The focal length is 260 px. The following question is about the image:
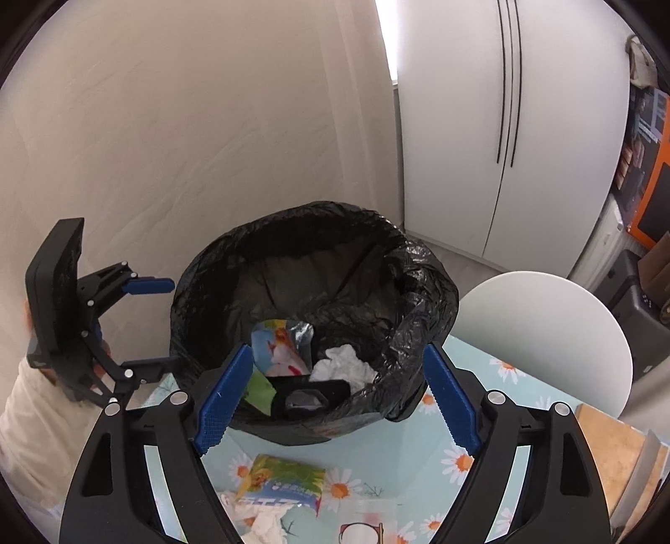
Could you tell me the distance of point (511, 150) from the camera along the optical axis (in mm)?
748

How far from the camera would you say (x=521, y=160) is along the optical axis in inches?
29.29

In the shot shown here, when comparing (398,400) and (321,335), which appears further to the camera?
(321,335)

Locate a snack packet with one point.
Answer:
(285, 481)

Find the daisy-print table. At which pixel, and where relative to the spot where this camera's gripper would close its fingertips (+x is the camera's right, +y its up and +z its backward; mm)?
(494, 377), offset (216, -97, -151)

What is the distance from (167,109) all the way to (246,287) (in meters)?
0.403

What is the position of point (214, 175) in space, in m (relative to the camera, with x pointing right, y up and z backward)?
(-0.271, 0.233, -0.505)

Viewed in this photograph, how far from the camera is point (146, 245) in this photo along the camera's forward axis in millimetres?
437

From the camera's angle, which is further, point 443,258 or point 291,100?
point 443,258

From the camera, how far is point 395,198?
128.2cm

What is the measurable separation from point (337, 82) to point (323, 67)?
0.080 meters

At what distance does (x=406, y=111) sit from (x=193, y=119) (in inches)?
36.08

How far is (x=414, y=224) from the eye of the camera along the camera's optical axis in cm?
141.4

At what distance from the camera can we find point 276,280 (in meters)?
0.347

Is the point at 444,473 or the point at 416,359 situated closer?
the point at 416,359

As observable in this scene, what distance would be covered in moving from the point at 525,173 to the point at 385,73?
2.273ft

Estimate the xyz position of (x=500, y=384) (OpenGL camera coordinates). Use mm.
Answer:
(224, -143, -272)

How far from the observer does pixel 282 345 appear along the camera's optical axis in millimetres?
322

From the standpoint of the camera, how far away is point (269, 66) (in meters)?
0.457
